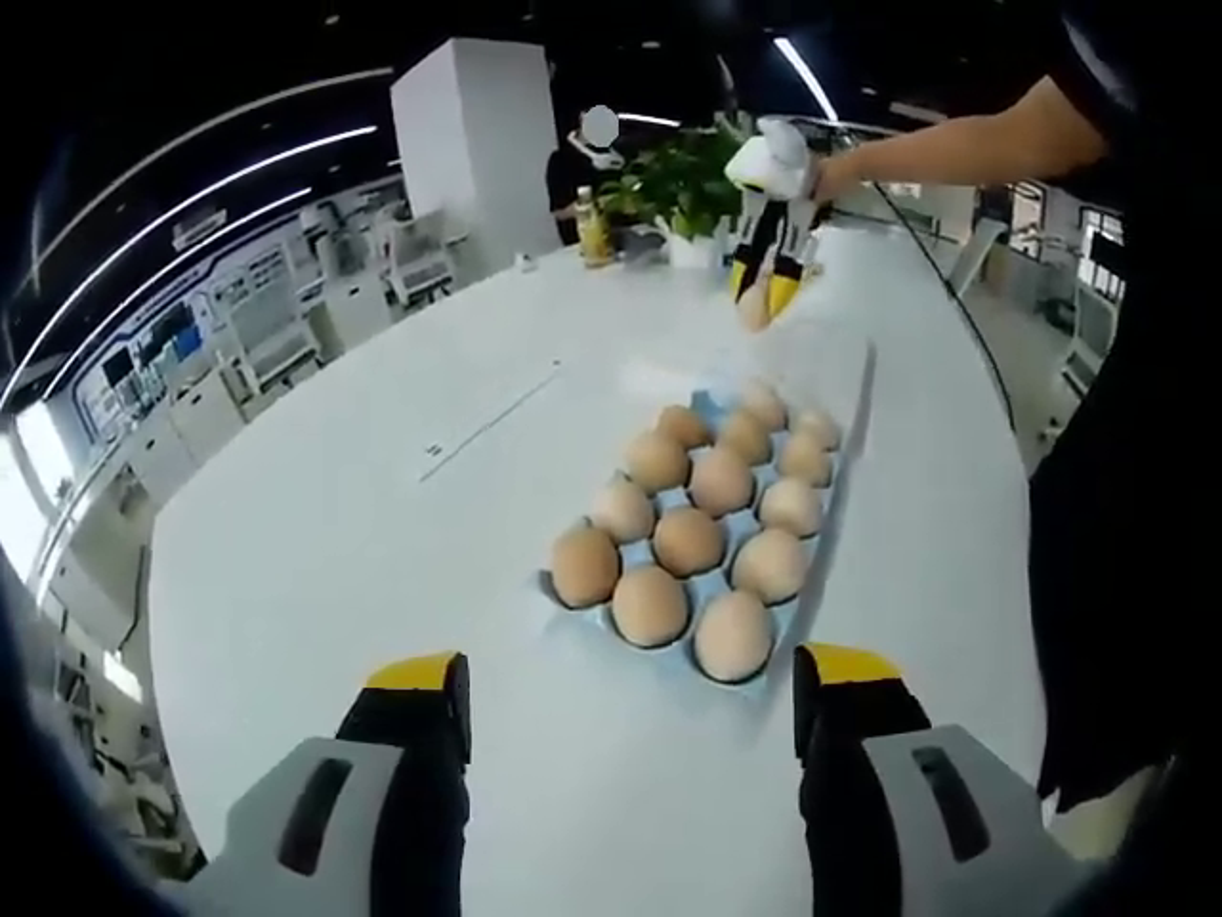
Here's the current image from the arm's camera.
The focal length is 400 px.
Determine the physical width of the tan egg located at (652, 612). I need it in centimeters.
3.9

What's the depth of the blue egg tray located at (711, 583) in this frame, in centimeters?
20.9

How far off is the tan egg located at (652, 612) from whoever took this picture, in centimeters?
19.4

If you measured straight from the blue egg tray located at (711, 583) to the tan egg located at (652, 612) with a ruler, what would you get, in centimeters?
3.8

